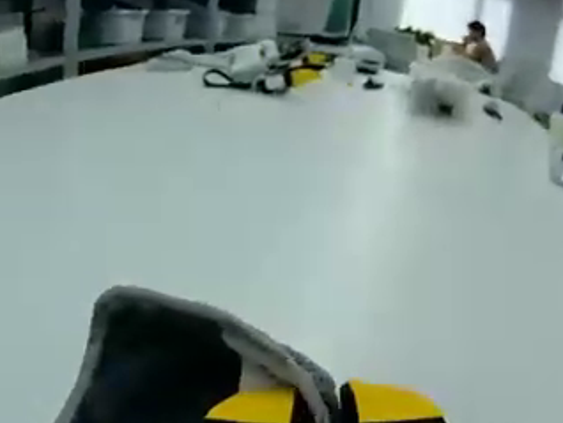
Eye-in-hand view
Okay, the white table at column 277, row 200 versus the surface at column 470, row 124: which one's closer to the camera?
the white table at column 277, row 200
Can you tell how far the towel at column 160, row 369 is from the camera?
13.2cm
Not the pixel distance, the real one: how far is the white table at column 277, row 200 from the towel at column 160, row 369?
19.4cm
